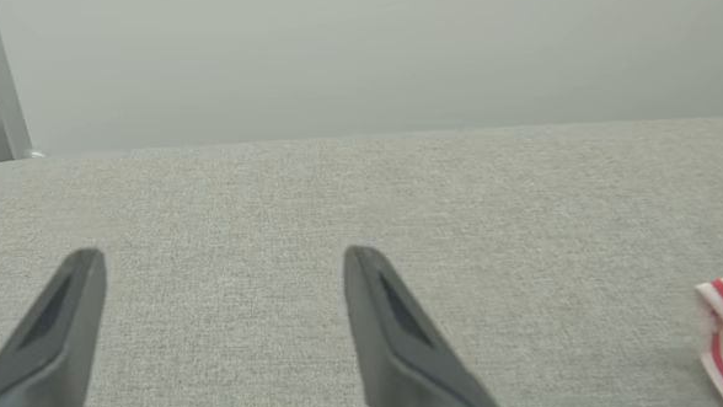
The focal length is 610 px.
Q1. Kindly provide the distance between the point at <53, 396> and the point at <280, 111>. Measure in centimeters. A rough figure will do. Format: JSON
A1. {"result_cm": 65}

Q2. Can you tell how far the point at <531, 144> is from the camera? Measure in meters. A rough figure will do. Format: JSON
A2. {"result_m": 0.45}

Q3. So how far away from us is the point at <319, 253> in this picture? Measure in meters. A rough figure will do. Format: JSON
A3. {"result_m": 0.32}

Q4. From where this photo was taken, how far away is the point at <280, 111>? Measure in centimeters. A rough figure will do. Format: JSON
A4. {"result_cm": 70}

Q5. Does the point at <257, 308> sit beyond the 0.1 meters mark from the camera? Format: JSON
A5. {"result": true}

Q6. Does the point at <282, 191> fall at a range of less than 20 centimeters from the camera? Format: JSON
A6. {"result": false}

